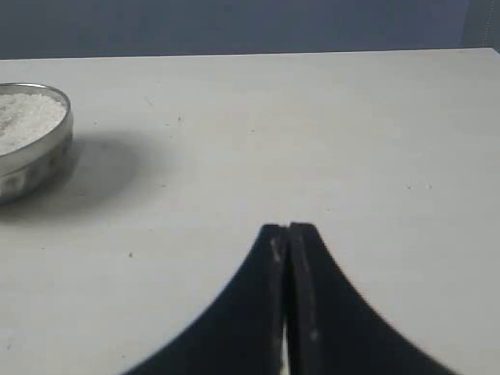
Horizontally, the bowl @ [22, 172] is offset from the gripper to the left.
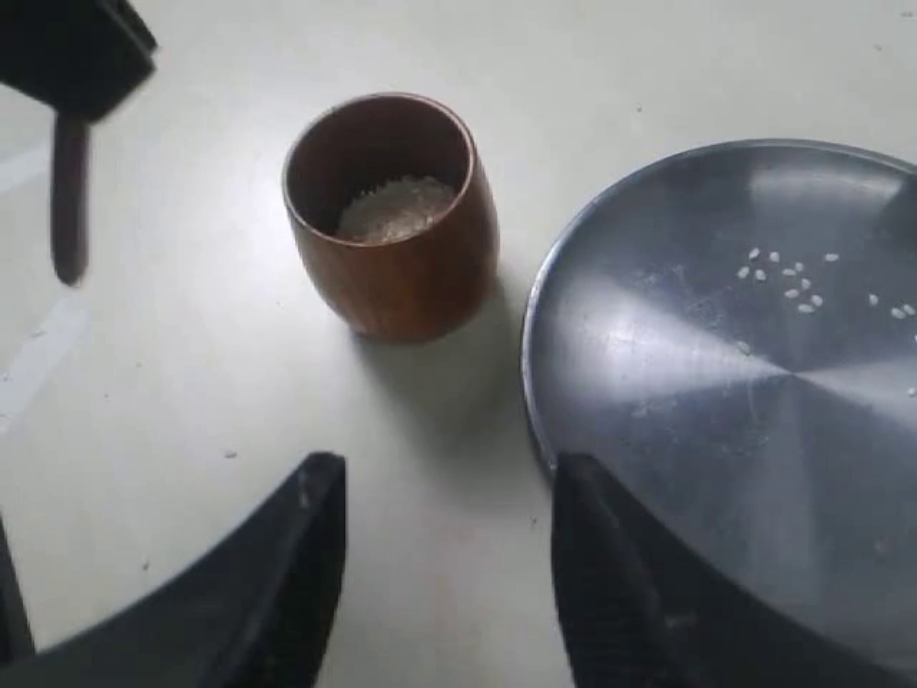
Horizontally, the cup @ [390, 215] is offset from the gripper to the left.
